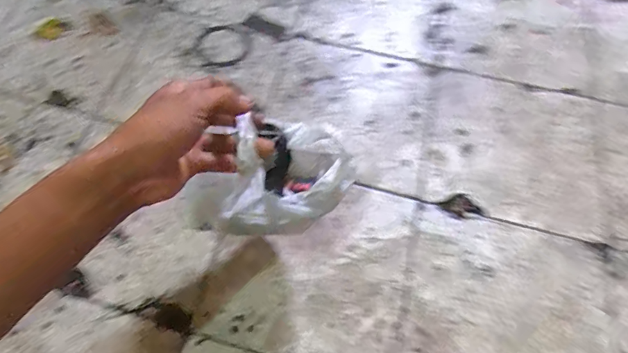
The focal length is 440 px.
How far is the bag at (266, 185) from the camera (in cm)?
49.3
